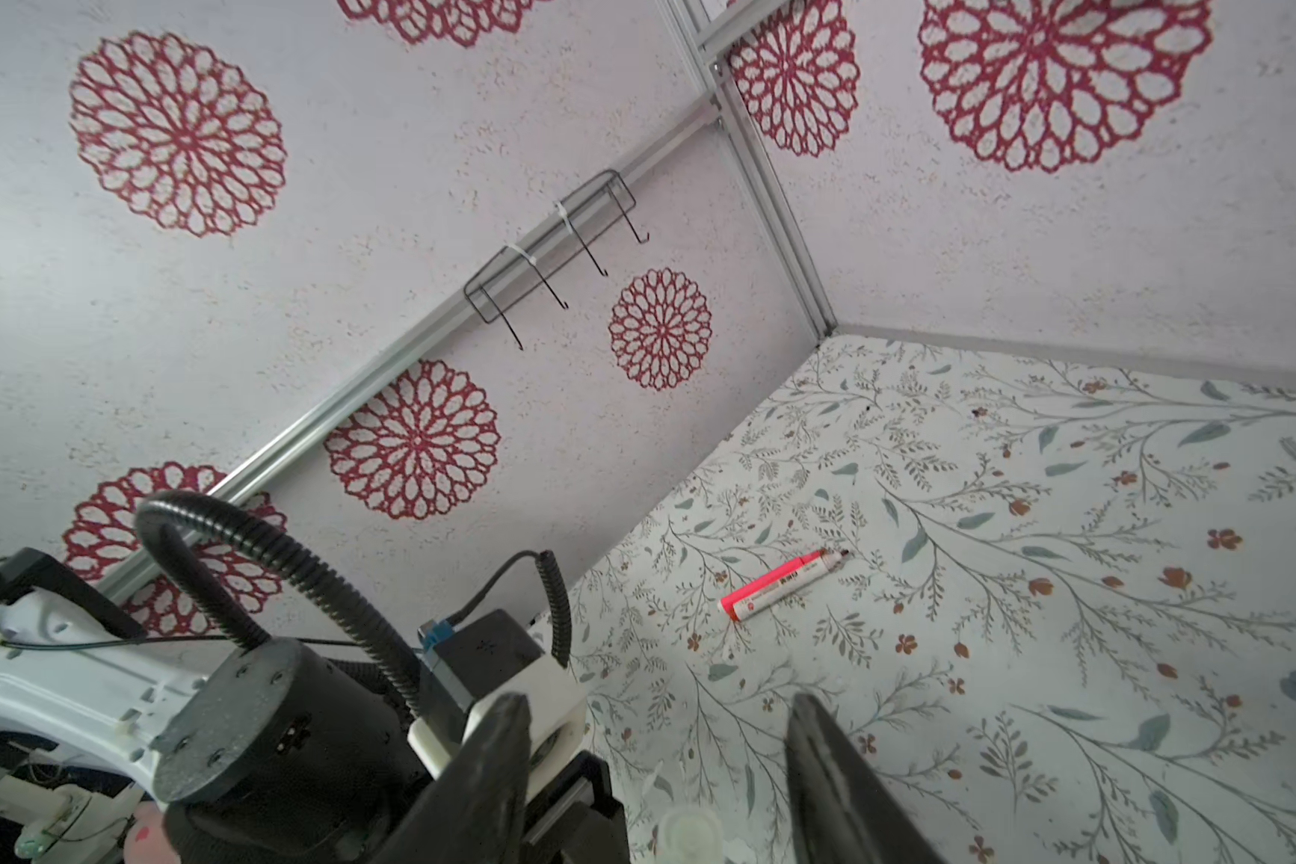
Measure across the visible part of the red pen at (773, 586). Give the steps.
Real span ≈ 13.1 cm
Edge pixels: (725, 613), (843, 549)
Span in pixels = sqrt((843 - 725)^2 + (613 - 549)^2) = 134 px
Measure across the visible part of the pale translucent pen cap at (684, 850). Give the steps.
Real span ≈ 5.4 cm
Edge pixels: (656, 850), (723, 850)
Span in pixels = 723 - 656 = 67 px
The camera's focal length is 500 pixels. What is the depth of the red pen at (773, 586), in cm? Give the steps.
Depth = focal length * real span / span in pixels = 500 * 13.1 / 134 = 48.9 cm
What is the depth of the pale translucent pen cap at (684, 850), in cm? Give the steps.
Depth = focal length * real span / span in pixels = 500 * 5.4 / 67 = 40.3 cm
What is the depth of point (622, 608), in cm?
62.4
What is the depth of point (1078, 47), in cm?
38.5
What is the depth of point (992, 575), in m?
0.402
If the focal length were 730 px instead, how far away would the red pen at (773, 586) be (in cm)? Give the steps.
Depth = focal length * real span / span in pixels = 730 * 13.1 / 134 = 71.4 cm
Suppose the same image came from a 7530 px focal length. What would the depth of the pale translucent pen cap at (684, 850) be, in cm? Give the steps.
Depth = focal length * real span / span in pixels = 7530 * 5.4 / 67 = 606.9 cm
